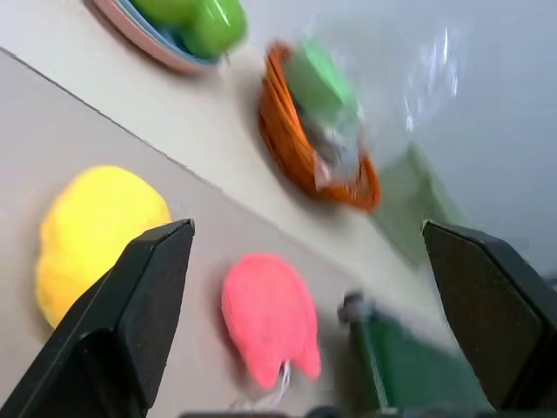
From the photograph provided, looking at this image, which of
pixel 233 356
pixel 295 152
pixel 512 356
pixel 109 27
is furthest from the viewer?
pixel 295 152

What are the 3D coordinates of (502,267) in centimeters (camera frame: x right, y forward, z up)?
(4.6, 7.0, -1.2)

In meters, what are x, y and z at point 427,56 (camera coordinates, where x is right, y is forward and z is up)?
(0.172, 0.392, 0.179)

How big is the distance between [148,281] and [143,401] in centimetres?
2.4

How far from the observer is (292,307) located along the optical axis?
247 mm

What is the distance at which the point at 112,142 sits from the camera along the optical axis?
241 mm

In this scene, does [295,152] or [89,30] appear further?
[295,152]

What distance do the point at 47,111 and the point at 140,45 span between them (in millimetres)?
125

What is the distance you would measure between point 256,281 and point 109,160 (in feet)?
0.427

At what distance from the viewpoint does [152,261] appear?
72mm

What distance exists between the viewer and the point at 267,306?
0.754ft

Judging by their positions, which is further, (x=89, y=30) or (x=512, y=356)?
(x=89, y=30)

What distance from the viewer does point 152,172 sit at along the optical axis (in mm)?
257

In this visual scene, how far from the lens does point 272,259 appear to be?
27.3 centimetres

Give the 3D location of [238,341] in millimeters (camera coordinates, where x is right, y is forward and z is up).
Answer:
(-25, 215, -82)

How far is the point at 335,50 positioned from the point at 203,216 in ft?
0.933

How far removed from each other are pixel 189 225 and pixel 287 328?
156mm

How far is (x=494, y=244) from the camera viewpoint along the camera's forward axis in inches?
3.04

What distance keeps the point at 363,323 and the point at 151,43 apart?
0.993 feet

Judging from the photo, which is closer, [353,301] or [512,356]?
[512,356]

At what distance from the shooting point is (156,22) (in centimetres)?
30.5

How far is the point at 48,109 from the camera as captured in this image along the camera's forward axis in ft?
0.692

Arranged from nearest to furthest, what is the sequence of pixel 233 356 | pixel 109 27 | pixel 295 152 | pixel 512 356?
1. pixel 512 356
2. pixel 233 356
3. pixel 109 27
4. pixel 295 152
